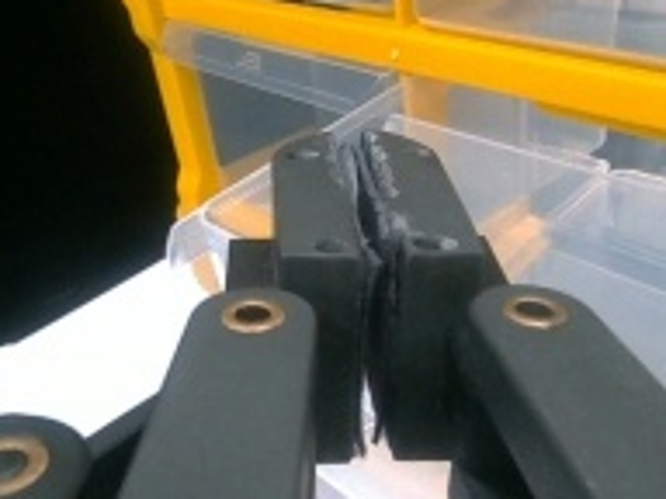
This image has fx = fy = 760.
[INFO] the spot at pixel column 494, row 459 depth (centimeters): 7.9
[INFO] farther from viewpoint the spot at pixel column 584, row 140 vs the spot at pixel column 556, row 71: spot at pixel column 584, row 140
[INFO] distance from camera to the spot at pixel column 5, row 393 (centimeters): 42.7
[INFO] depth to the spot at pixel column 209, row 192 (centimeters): 34.0
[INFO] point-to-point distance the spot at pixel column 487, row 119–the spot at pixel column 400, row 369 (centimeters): 14.9
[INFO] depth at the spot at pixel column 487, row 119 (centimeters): 22.0
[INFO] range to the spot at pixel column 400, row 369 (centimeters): 8.5
